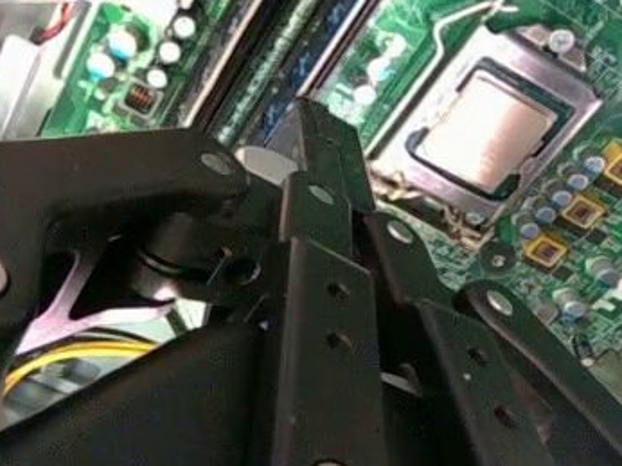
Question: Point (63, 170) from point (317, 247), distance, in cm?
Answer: 3.7

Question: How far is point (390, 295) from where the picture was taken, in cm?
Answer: 11.4

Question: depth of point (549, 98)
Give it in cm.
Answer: 21.2

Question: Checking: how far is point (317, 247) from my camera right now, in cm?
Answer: 10.3

